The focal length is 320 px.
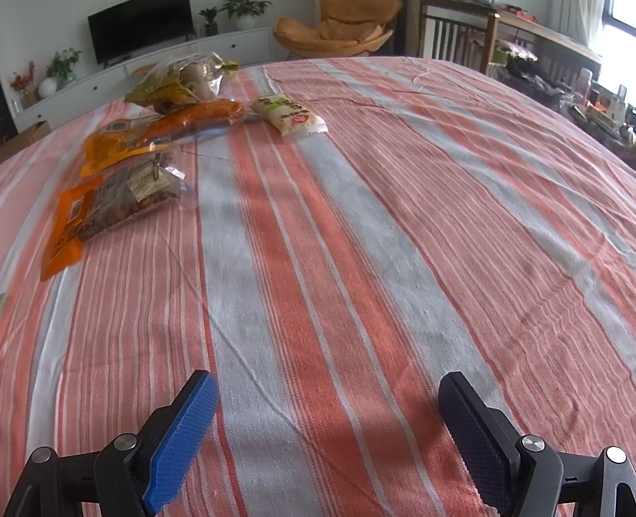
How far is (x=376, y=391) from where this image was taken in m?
0.113

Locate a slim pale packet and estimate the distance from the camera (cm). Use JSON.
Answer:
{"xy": [288, 117], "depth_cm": 26.0}

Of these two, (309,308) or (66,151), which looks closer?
(309,308)

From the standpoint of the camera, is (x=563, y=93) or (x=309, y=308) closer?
(x=309, y=308)

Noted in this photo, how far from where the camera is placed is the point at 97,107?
79.11 inches

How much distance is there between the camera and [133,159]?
0.228 metres

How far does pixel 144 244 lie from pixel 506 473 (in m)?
0.202

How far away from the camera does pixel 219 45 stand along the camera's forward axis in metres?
2.093

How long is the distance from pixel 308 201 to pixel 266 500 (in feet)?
0.525

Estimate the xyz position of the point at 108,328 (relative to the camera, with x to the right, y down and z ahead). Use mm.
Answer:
(-105, 32, 135)

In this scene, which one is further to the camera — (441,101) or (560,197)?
(441,101)

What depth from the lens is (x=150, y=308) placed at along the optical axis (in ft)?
0.470

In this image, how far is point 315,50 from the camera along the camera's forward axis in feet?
4.967

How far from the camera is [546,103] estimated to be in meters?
0.564

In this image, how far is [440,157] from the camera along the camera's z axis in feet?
0.779

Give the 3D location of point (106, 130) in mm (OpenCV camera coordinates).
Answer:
(-212, -134, 259)

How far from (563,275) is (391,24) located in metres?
2.387

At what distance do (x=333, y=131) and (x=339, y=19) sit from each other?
7.291 feet
